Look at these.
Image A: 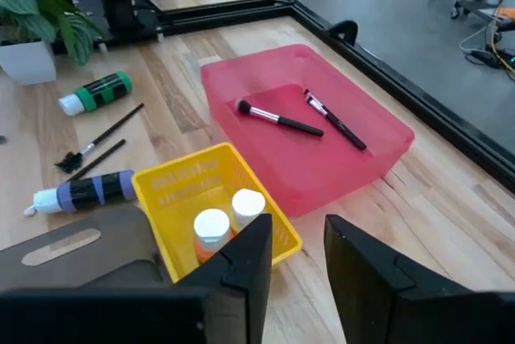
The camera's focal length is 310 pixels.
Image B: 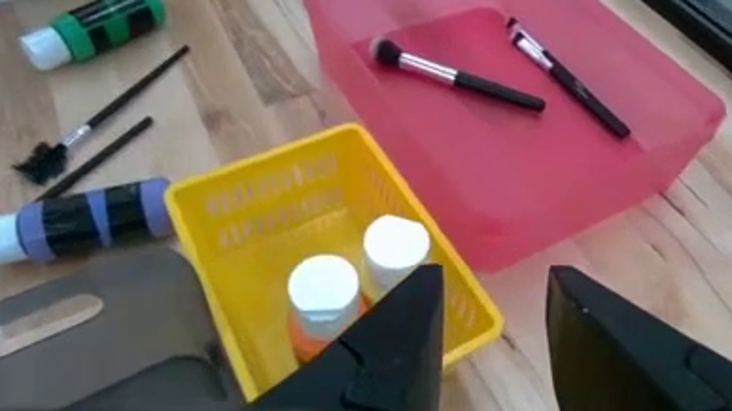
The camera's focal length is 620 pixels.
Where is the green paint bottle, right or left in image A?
left

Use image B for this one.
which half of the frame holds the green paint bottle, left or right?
left

